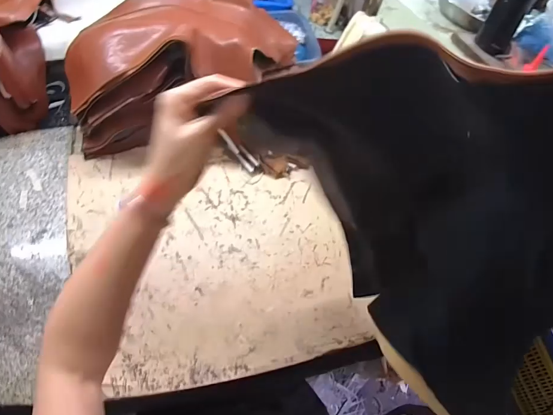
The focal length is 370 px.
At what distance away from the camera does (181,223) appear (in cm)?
56.5

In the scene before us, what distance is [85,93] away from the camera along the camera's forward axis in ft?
1.716

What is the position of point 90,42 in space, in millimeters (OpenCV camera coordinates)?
(-325, -269, 527)

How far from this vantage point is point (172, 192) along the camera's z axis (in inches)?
12.33

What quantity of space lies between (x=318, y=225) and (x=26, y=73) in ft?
2.069

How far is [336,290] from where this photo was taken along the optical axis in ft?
1.813

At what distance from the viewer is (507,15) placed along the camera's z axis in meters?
0.472

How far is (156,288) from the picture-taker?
1.636 ft

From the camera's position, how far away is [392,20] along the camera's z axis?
2.244 ft

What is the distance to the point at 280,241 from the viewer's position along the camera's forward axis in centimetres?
58.2

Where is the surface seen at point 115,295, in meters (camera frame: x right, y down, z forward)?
(-0.144, 0.082, 0.303)

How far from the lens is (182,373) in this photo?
0.439 meters

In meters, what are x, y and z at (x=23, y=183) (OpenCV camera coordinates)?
(-0.441, -0.025, 0.532)

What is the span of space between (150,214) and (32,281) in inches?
12.15
